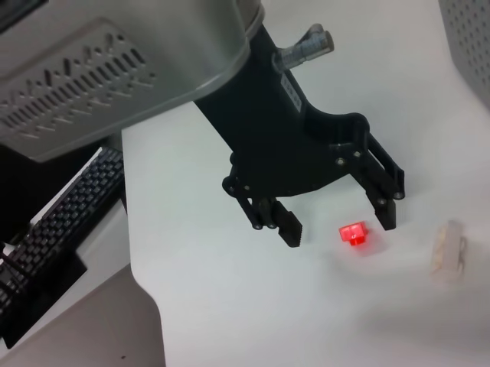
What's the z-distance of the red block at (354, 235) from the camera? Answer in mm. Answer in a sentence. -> The estimated depth of the red block at (354, 235) from the camera is 309 mm.
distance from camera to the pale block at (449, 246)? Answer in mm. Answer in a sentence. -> Relative to the camera, the pale block at (449, 246) sits at a depth of 276 mm.
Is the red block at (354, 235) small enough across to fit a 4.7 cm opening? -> Yep
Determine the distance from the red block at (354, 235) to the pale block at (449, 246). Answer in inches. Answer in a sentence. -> The Euclidean distance from the red block at (354, 235) to the pale block at (449, 246) measures 2.3 in.
